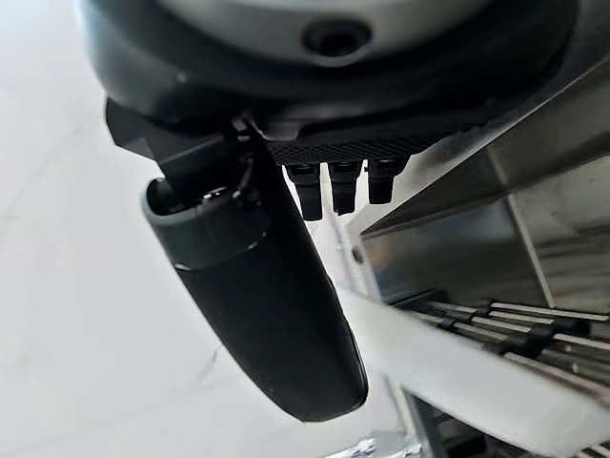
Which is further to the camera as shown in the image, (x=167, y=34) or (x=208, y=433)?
(x=208, y=433)

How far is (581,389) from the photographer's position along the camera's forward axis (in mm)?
98

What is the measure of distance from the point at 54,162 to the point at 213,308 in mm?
602

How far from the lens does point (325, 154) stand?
78mm

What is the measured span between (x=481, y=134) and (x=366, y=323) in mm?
114

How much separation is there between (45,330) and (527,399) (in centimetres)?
60.3

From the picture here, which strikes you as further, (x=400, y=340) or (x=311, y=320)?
(x=400, y=340)

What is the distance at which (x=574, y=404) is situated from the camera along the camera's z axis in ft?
0.31

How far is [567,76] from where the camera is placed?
8.5 centimetres

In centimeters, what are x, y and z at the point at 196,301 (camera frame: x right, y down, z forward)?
(-2.2, 1.3, 5.8)

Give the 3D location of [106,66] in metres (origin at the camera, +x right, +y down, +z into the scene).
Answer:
(-0.031, -0.027, 0.045)

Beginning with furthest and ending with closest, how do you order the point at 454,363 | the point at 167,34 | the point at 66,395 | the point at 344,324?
the point at 66,395, the point at 454,363, the point at 344,324, the point at 167,34

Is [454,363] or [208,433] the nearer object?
[454,363]

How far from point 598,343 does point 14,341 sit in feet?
2.21

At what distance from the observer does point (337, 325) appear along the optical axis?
0.06 m

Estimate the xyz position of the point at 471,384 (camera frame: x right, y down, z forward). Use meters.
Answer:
(0.066, 0.057, 0.114)

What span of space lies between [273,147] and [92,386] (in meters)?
0.55

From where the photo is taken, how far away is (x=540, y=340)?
0.13 meters

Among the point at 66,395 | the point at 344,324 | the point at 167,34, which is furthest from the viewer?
the point at 66,395

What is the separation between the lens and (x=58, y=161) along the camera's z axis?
48.3 centimetres

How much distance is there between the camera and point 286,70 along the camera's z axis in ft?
0.15

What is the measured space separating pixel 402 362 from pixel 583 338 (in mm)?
86

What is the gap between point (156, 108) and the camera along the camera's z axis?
0.159 feet
